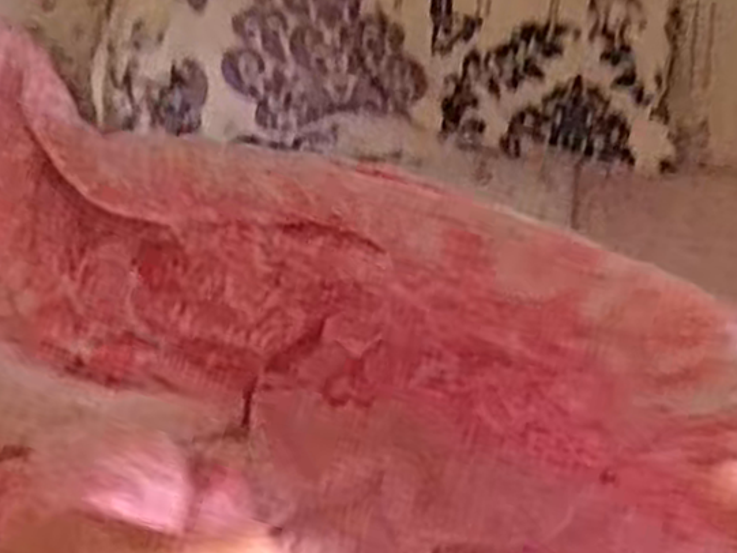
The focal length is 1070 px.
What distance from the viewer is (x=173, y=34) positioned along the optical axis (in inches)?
40.85

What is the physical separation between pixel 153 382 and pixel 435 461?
27.8 cm

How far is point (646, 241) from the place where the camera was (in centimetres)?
111.2

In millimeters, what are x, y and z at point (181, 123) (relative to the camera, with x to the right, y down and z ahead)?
(-179, -145, 1049)

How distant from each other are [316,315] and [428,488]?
0.576 ft

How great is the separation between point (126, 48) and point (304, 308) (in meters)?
0.328

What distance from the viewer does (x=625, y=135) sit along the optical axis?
1.020 meters

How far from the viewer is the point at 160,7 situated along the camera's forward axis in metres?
1.042

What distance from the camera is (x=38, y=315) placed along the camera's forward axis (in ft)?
3.317

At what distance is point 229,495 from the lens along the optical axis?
84.1cm

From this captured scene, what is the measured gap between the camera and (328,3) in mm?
1039

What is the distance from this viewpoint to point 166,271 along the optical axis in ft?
3.289

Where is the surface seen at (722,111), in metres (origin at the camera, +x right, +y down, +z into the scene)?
(0.353, -0.163, 1.075)

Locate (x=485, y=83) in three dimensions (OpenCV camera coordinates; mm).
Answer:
(113, -182, 1039)

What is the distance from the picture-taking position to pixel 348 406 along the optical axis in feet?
3.045

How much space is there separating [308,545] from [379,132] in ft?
1.396
